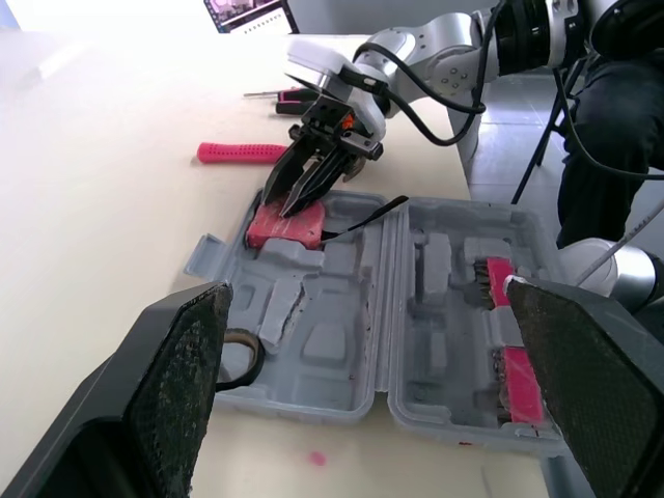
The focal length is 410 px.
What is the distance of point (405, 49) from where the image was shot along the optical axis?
0.331m

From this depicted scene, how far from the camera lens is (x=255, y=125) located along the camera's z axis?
467 millimetres

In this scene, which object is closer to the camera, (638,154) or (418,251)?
(418,251)

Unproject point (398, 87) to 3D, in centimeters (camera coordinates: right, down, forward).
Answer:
(5.4, -13.7, 34.4)

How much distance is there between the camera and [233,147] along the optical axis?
415 millimetres

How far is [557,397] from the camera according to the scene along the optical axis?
82mm

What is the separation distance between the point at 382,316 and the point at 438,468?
0.087 metres

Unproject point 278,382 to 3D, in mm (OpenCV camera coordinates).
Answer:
(-33, 77, 238)

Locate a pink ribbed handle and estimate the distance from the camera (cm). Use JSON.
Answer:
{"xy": [241, 153], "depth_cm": 40.8}

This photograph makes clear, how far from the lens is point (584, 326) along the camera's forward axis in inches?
2.85

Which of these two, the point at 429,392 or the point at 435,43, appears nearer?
the point at 429,392

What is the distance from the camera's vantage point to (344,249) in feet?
1.008

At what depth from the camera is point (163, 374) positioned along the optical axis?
64mm

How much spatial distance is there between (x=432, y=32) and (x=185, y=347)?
0.343 metres

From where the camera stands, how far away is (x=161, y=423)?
2.46 inches

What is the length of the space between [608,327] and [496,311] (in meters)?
0.203

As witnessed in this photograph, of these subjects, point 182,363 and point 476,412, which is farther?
point 476,412

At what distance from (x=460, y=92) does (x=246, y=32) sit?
763 mm
